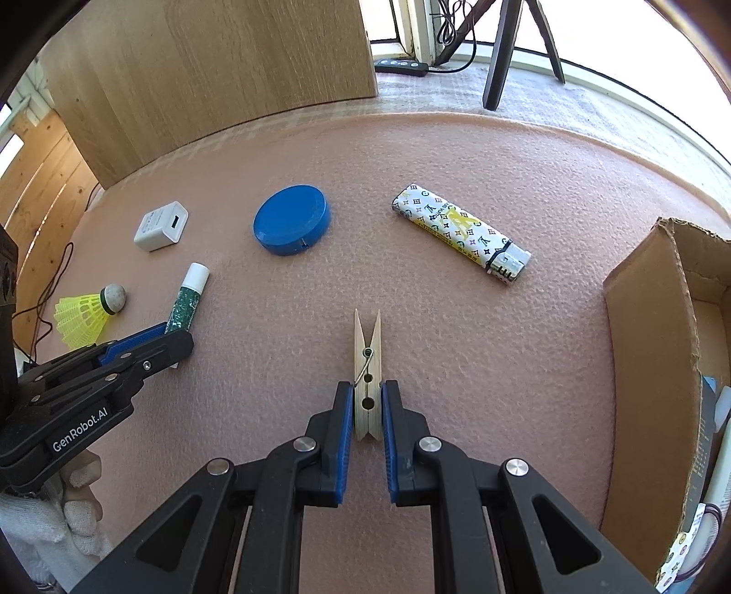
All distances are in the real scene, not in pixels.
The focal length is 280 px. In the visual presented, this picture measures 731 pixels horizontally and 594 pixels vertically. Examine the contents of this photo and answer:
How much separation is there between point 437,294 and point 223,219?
6.72 inches

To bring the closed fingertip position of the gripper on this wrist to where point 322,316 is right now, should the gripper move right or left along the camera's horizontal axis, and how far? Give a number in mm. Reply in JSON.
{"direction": "left", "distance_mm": 24}

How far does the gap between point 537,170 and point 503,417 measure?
169 millimetres

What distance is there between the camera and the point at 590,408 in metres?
0.104

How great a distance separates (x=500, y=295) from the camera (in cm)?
13.3

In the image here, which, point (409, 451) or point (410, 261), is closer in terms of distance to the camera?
point (409, 451)

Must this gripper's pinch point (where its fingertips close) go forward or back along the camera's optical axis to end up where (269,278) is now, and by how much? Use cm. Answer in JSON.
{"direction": "forward", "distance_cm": 3.3}

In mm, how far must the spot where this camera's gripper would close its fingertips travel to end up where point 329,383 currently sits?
20

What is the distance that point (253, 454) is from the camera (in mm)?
128

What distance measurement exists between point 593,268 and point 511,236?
5.7 cm

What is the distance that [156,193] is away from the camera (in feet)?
0.812

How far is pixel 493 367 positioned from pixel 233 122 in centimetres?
36.7

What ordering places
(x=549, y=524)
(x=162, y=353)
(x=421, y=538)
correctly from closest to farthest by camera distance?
1. (x=549, y=524)
2. (x=421, y=538)
3. (x=162, y=353)

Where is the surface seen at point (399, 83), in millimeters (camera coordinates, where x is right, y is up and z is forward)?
(36, 256, 229)

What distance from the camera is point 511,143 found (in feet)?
0.555

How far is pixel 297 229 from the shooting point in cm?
15.5

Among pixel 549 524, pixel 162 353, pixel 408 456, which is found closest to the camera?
pixel 549 524

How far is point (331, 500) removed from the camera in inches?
2.52

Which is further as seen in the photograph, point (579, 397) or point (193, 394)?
point (193, 394)

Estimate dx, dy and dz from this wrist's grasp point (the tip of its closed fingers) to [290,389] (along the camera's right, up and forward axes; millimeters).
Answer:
(-40, 0, 7)

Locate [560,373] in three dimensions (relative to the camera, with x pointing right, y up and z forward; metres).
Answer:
(0.096, -0.028, 0.113)

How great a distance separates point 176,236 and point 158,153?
9.87 inches

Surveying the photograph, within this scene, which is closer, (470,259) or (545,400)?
(545,400)

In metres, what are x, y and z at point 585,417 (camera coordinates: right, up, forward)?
(0.109, -0.050, 0.103)

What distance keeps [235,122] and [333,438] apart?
35.6 cm

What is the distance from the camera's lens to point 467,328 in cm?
13.1

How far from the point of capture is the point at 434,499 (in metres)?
0.065
